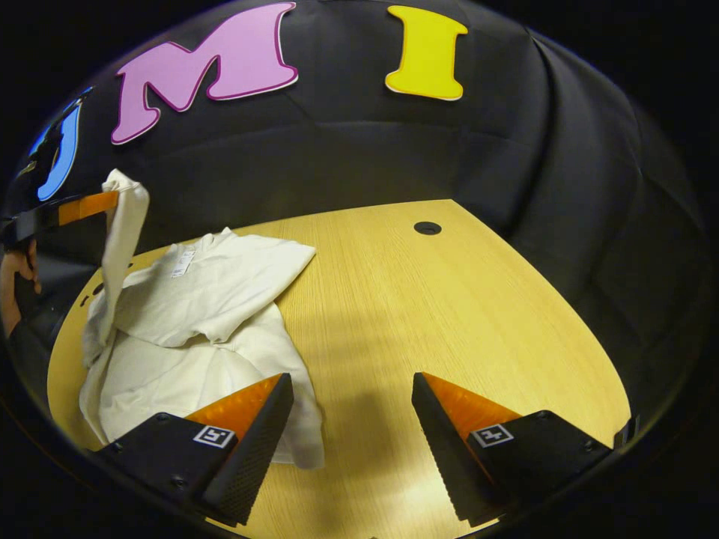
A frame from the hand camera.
Operator: Report the depth value at the surface at (370,134). Give it in m. Round it.
Robot: 0.39 metres
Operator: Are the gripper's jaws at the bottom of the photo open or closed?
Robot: They are open
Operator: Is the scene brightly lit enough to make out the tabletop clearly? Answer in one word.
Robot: Yes
Operator: For the surface at (514,385) and the surface at (265,111), which is farther from the camera?
Robot: the surface at (265,111)
Operator: Could you estimate how far the point near (201,322) is from the camera, in m? Round it.
Robot: 0.21 metres
Operator: Are the camera and the surface at (463,381) less than 0.1 metres apart?
Robot: no
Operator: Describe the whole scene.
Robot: A wide-angle view shows a light wood table with a cream-coloured garment lying on its left side, part of it lifted by another gripper. Black fabric hangs behind the table, with large colourful letters on it. Two dark jaws with orange inner parts reach in from the bottom of the view.
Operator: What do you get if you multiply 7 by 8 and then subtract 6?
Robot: The result is 50
